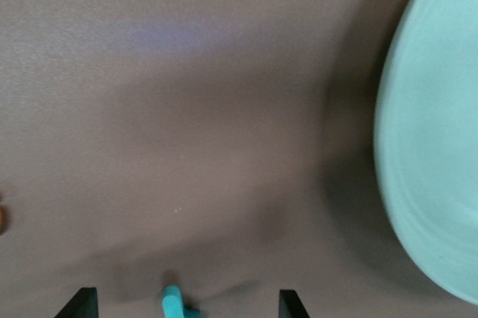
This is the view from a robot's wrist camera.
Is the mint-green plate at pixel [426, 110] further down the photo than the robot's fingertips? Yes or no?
No.
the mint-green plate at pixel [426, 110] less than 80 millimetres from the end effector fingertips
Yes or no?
No.
